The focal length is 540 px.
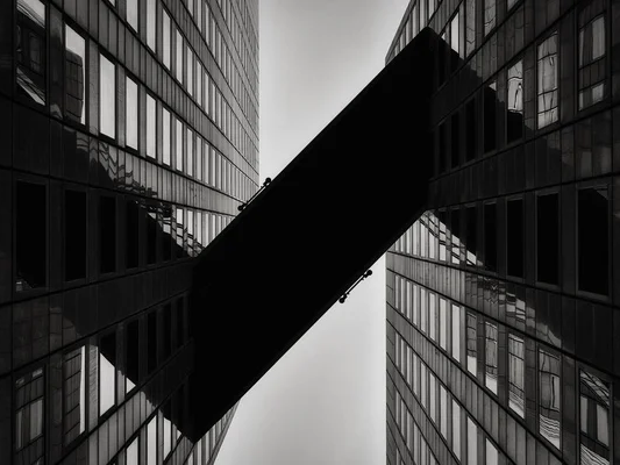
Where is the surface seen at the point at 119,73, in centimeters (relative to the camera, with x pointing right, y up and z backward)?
(-735, 612, -2079)

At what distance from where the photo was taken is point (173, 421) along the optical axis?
93.2ft

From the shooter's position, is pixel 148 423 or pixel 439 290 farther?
pixel 439 290

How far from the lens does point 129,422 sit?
21415mm

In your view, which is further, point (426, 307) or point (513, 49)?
point (426, 307)

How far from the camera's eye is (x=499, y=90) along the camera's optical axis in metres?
20.4

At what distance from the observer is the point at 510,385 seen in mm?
20256

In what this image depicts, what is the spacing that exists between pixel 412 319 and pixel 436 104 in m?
16.9

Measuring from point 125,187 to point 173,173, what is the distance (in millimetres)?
7437

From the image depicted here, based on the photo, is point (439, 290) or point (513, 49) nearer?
point (513, 49)

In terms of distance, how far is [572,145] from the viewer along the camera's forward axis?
14827 mm

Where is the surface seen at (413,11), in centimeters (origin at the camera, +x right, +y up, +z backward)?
(720, 1539, -3733)

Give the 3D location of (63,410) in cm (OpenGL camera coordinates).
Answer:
(-723, -524, -1583)

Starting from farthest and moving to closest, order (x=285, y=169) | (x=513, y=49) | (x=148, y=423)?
(x=285, y=169)
(x=148, y=423)
(x=513, y=49)

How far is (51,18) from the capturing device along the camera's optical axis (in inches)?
602

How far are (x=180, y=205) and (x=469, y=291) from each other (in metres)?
16.2

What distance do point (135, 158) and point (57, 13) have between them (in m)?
7.72

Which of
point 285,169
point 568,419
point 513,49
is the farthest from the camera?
point 285,169

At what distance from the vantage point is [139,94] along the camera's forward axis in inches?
913

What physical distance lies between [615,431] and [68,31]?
18.8 m

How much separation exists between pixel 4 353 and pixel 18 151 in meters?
4.88

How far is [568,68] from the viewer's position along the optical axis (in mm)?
15054

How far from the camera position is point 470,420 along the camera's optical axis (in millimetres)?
25490
